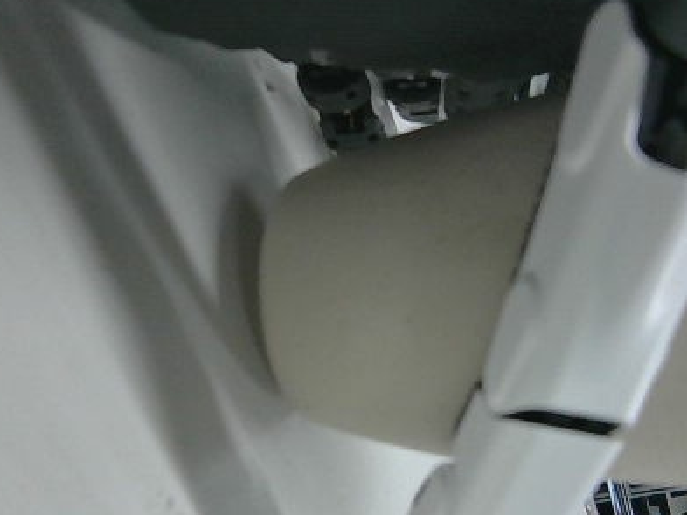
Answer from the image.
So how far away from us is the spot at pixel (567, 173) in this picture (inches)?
The camera is 3.2 in from the spot at pixel (567, 173).
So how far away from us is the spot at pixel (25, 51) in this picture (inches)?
The camera is 4.7 in from the spot at pixel (25, 51).
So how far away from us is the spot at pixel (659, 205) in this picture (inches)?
The camera is 3.0 in from the spot at pixel (659, 205).
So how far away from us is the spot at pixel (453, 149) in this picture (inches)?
The camera is 4.7 in from the spot at pixel (453, 149).
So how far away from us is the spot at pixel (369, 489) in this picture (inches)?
The camera is 8.0 in from the spot at pixel (369, 489).
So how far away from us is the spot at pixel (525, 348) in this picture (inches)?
The camera is 3.5 in from the spot at pixel (525, 348).
